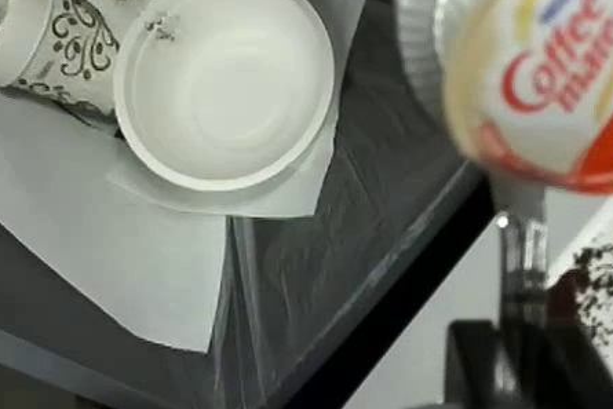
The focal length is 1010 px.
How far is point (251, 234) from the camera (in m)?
0.72
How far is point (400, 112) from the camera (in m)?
0.65
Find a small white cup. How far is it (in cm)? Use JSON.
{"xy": [51, 59], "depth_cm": 71.5}
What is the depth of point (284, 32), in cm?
70.2
